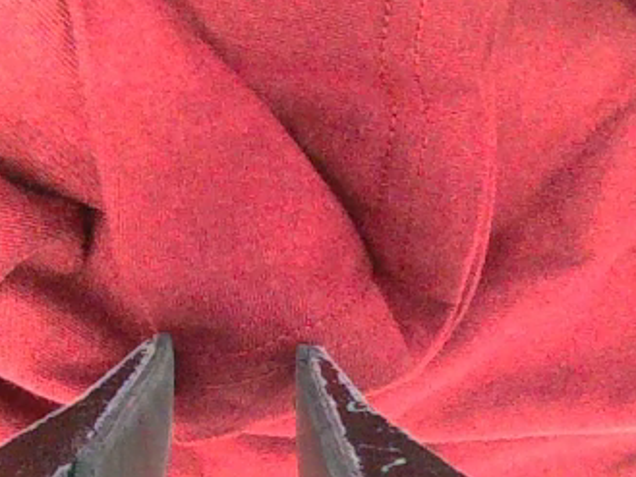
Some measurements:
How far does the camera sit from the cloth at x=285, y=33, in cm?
14.9 centimetres

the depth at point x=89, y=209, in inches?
5.9 inches

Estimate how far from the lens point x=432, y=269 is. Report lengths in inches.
6.4 inches

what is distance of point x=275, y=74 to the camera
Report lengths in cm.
15.2 centimetres

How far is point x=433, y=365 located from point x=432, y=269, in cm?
2.3 centimetres

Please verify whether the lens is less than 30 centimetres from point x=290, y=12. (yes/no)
yes

